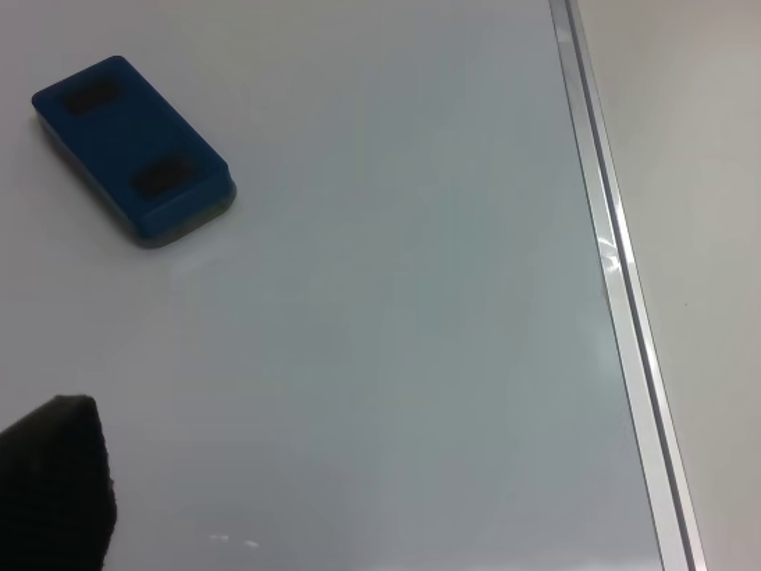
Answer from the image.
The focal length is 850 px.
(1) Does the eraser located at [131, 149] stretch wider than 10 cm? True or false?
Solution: False
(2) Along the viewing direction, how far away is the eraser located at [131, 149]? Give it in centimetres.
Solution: 42.6
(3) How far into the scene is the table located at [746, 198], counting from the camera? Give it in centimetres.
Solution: 46.5
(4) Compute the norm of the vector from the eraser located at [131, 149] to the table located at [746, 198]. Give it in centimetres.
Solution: 32.4
